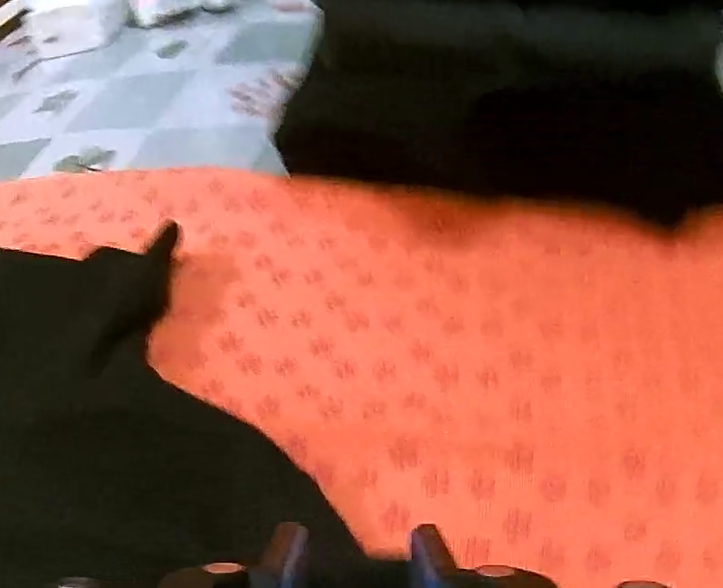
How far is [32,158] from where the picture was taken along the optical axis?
50.3 cm

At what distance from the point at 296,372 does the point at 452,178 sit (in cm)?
12.8

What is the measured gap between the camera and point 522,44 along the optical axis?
29.3cm

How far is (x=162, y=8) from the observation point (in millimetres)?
667

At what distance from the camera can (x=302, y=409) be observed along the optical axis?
28.5 centimetres

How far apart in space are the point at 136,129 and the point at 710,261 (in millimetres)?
419

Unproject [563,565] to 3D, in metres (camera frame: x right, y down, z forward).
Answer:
(0.073, 0.096, 0.221)

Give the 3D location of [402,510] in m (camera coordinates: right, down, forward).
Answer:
(0.015, 0.081, 0.245)

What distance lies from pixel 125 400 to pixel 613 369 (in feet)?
0.689

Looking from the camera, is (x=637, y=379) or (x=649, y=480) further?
(x=637, y=379)

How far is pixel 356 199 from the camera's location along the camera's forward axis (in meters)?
0.372

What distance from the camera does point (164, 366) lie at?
312 millimetres

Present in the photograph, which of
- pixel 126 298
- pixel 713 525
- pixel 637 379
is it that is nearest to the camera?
pixel 713 525

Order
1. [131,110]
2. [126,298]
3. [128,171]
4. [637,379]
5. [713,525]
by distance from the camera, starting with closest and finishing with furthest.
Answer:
1. [713,525]
2. [637,379]
3. [126,298]
4. [128,171]
5. [131,110]

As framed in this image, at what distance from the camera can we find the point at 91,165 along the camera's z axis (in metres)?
0.474

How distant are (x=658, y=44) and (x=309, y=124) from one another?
0.599 feet

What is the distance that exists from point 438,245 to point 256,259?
0.097 m

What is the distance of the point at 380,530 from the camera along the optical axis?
24.0cm

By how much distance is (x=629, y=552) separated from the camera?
0.221 m

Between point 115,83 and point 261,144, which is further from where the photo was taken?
point 115,83

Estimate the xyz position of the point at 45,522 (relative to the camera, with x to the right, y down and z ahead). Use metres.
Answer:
(-0.127, 0.088, 0.237)

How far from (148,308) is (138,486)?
105 mm

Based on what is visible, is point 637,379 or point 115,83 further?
point 115,83
